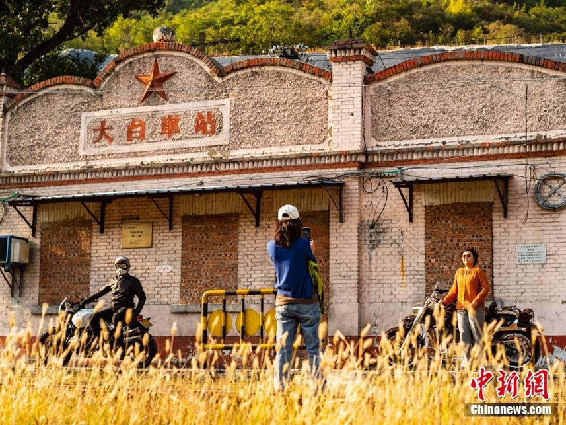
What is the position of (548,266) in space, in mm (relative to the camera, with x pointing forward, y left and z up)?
(16842, -4617, -930)

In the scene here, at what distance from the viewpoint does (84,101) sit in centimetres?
2066

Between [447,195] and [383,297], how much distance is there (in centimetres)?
221

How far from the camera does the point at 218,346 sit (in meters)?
15.0

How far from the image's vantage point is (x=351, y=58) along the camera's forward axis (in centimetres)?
1859

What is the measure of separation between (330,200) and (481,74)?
3632 millimetres

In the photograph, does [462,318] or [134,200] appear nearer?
[462,318]

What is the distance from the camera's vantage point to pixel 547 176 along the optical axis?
1705 centimetres

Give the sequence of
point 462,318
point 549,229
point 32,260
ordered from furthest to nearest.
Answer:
point 32,260 → point 549,229 → point 462,318

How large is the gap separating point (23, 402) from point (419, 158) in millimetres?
11442

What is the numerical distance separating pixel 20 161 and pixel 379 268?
27.2 ft

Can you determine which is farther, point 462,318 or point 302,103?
point 302,103

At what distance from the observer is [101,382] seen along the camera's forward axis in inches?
403

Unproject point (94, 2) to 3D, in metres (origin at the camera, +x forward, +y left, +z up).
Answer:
(29.33, 5.72, 6.36)

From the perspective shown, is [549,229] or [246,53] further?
[246,53]

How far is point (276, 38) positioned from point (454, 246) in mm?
46643

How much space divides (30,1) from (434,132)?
14972 mm

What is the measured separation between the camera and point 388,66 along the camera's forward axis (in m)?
28.4

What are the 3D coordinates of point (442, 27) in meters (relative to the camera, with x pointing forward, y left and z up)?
(63.59, -10.45, 12.14)

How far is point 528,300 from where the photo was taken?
16.8 metres

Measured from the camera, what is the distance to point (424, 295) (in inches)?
691

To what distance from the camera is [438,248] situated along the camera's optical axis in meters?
17.6

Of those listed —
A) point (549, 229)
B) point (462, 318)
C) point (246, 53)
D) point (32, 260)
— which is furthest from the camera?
point (246, 53)
